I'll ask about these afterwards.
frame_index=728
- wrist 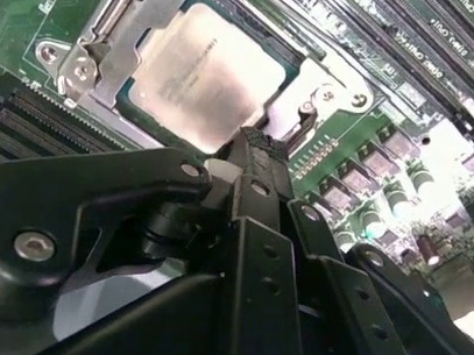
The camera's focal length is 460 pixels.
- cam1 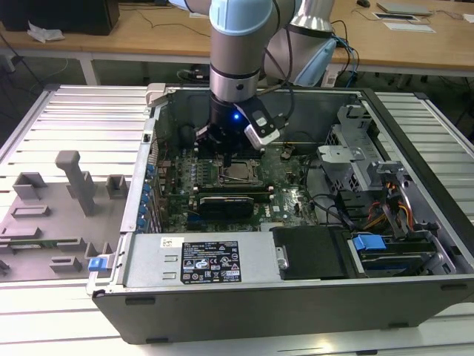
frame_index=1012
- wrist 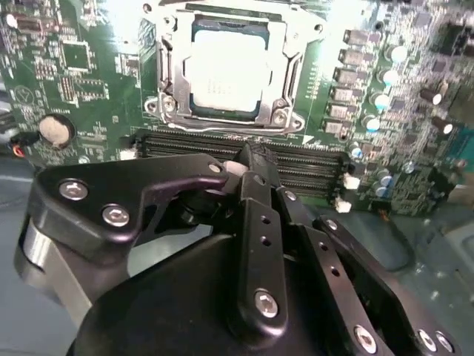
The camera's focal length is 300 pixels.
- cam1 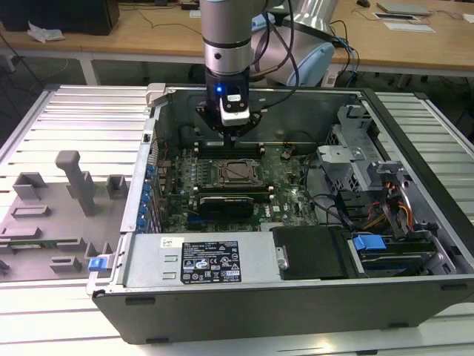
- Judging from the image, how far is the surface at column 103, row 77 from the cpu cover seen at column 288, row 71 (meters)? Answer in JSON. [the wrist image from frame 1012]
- {"result_m": 0.112}
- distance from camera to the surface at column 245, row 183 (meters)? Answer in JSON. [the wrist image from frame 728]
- {"result_m": 0.121}
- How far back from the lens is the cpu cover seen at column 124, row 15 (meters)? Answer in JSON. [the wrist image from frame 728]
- {"result_m": 0.144}
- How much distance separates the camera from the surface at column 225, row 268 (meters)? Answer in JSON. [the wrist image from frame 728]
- {"result_m": 0.088}
